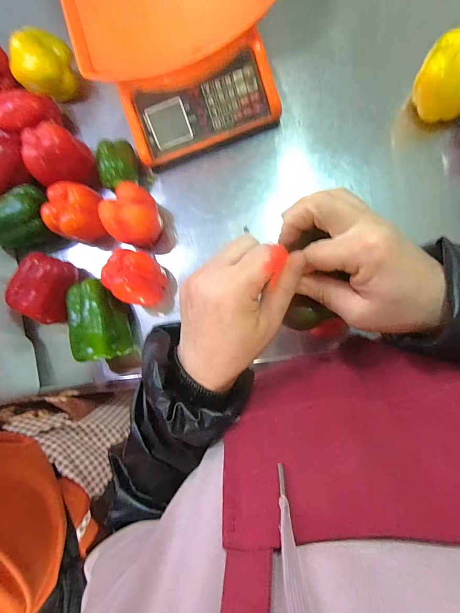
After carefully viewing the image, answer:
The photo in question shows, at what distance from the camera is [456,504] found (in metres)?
0.17

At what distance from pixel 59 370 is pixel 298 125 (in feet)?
1.91

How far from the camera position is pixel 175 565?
194 millimetres

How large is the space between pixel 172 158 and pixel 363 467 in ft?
1.67

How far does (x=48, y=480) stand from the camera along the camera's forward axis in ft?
1.27

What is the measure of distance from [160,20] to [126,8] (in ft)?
0.17

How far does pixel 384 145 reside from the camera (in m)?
0.51

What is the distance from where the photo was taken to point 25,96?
1.740ft

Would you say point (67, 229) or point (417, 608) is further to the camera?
point (67, 229)

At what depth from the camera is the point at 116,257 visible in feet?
1.61

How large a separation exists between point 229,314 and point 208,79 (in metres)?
0.43

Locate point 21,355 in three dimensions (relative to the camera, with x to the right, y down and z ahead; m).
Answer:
(-0.323, 0.076, 0.511)

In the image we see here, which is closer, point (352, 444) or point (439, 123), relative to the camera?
point (352, 444)

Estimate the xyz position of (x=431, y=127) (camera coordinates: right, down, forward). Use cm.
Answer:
(30.4, -27.1, 49.8)

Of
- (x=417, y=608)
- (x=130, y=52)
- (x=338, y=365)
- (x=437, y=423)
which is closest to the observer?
(x=417, y=608)

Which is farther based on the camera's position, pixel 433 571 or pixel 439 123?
pixel 439 123

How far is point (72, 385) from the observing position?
0.60m

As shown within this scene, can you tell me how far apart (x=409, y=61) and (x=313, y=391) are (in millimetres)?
564

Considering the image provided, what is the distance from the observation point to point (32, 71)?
0.53 meters

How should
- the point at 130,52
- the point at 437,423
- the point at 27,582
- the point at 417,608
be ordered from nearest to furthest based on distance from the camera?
the point at 417,608, the point at 437,423, the point at 27,582, the point at 130,52

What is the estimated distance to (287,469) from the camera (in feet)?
0.67

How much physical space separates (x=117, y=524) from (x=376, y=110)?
0.63m

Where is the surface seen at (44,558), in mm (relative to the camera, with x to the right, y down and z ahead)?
(-202, 274, 359)
